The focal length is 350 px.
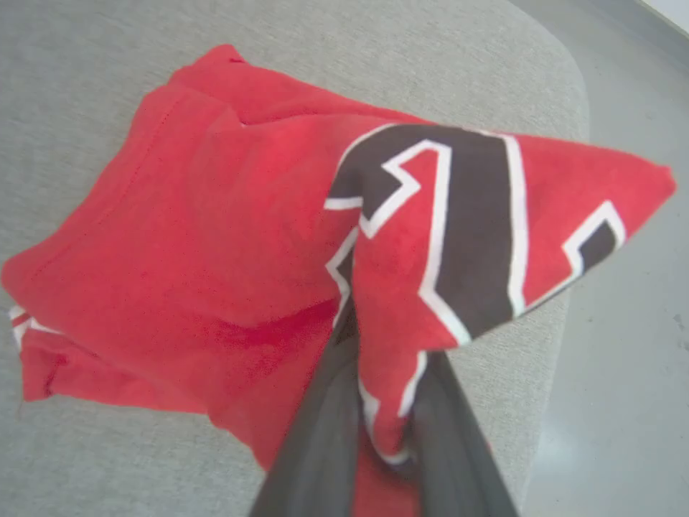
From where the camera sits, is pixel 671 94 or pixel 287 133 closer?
pixel 287 133

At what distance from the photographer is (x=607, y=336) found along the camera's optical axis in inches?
24.72

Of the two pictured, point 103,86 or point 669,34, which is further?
point 669,34

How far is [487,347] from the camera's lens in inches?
9.06

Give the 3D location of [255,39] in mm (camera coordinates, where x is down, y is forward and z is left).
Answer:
(-133, 216, 54)

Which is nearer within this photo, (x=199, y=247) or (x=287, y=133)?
(x=287, y=133)

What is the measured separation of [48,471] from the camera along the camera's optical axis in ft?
0.543

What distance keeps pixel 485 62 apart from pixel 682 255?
0.797 metres

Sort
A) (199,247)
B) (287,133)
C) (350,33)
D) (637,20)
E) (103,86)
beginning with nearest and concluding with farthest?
(287,133) < (199,247) < (103,86) < (350,33) < (637,20)

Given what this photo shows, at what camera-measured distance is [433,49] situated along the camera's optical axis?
253 millimetres

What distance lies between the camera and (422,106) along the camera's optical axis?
9.39 inches

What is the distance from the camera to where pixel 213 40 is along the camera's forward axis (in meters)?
0.210

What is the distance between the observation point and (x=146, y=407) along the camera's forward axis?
0.170m

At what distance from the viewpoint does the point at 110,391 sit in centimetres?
16.7

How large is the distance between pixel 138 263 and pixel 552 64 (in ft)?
1.161

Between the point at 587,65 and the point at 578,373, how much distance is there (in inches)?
29.65

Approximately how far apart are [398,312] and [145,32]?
227 millimetres

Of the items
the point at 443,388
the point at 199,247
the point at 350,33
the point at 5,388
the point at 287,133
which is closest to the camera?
the point at 443,388

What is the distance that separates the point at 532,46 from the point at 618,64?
2.847 ft

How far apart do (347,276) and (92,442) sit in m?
0.161

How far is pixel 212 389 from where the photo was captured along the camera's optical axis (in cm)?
13.6

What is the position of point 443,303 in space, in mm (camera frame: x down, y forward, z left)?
(8, 63, -18)

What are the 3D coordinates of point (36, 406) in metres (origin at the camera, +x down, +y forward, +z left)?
(0.068, 0.167, 0.142)
